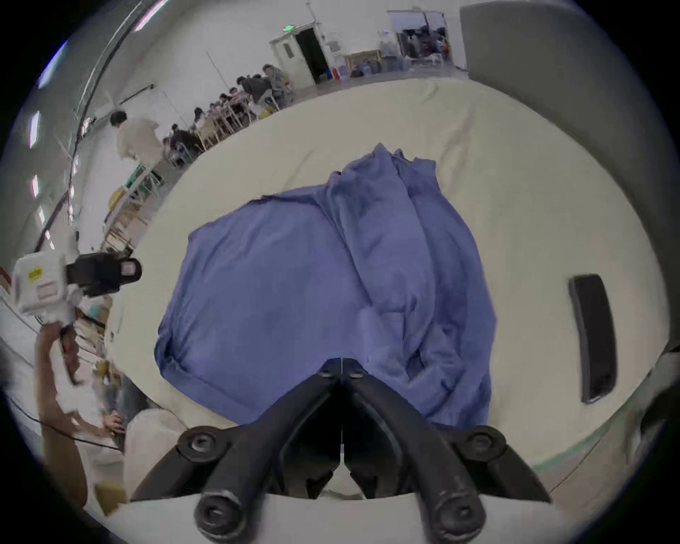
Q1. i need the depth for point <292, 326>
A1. About 9.0in

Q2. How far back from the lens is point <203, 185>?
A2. About 25.1in

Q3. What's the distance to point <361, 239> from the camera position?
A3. About 9.6in

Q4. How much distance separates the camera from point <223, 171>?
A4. About 24.3in

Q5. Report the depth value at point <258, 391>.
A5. About 7.9in

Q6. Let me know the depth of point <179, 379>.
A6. About 8.9in

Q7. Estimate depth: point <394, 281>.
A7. About 8.1in

